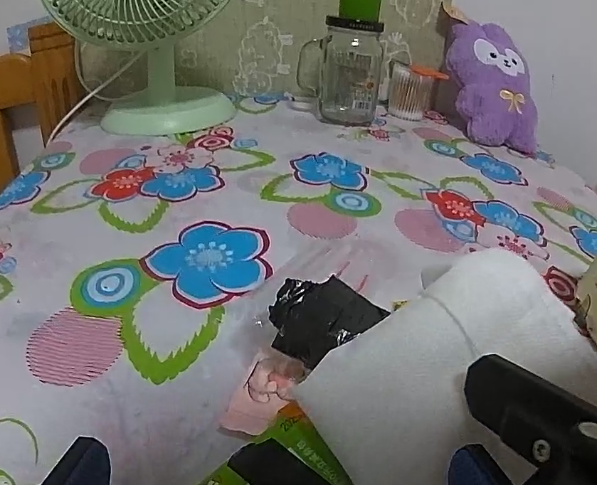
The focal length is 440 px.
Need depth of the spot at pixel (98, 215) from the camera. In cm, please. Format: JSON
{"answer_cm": 31.9}
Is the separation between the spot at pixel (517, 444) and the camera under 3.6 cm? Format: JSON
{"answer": false}
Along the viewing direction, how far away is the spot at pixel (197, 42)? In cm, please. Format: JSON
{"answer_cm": 59.4}
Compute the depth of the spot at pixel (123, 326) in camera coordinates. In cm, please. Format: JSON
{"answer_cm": 22.3}
